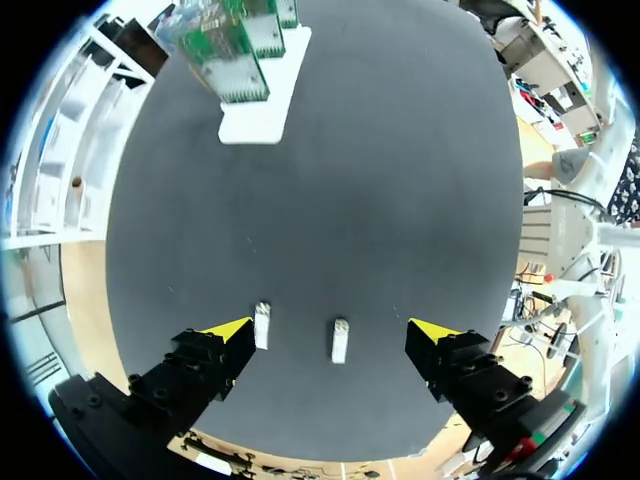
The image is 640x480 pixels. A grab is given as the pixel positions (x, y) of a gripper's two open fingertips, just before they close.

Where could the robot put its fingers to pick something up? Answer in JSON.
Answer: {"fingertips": [[323, 341], [354, 341]]}

